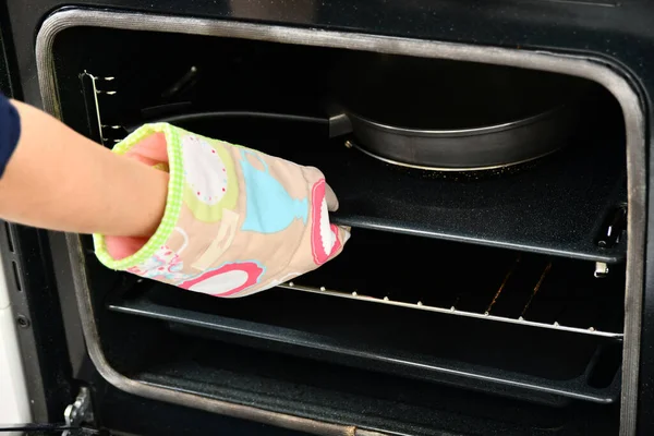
Estimate how far from the lens the pan handle at pixel [234, 113] is. A rough figure will do. Answer in a sentence.
In camera coordinates, the pan handle at pixel [234, 113] has a depth of 1.3 m.
I'm trying to tell which is farther from the camera, the oven rack at pixel [390, 341] or the green trim on mitt at pixel [169, 203]. Answer in a sentence.
Looking at the oven rack at pixel [390, 341] and the green trim on mitt at pixel [169, 203], the one further back is the oven rack.
How far into the scene is the black frying pan at pixel [443, 112], counting from the camera? A rough figure will do. Answer in a sentence.
The distance between the camera and the black frying pan at pixel [443, 112] comes out to 1.3 m.
How far is the oven mitt at pixel [231, 219] from where the picture was taken? A rough figure will do. Answer in a sentence.
Judging by eye, the oven mitt at pixel [231, 219] is 1.2 m from the camera.
The oven mitt at pixel [231, 219] to the black frying pan at pixel [443, 112], how far? A rough figure will do. Answer in a sentence.
Taking depth into account, the oven mitt at pixel [231, 219] and the black frying pan at pixel [443, 112] are 0.3 m apart.
